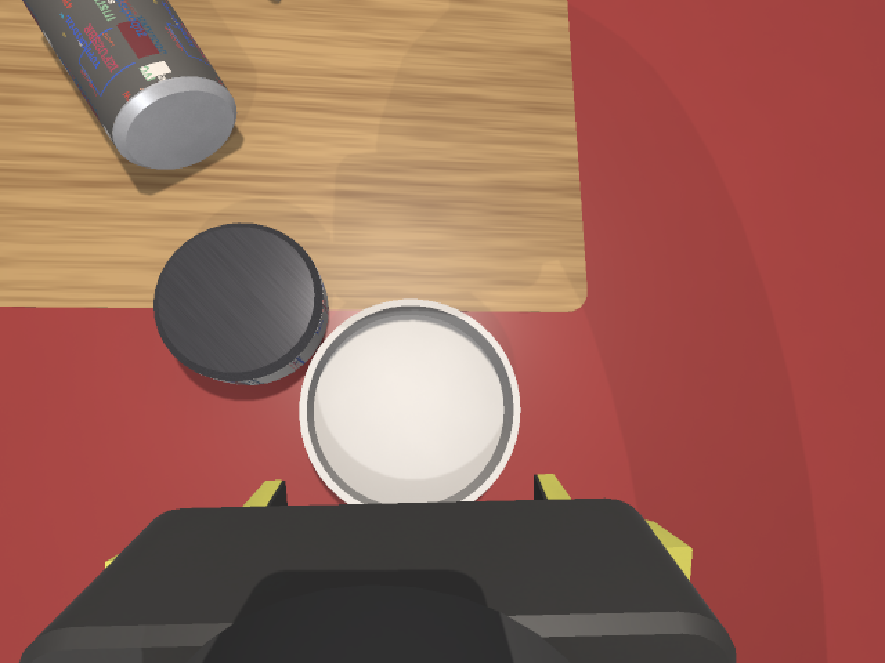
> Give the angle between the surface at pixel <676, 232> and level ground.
approximately 0 degrees
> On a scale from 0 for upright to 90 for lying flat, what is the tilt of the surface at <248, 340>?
approximately 90 degrees
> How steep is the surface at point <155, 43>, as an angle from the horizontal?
approximately 24 degrees
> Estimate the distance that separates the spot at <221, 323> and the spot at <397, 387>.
approximately 0.10 m
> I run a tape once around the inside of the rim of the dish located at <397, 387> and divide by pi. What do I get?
approximately 0.11 m
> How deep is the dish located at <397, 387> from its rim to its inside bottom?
approximately 0.02 m
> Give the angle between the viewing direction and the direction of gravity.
approximately 12 degrees
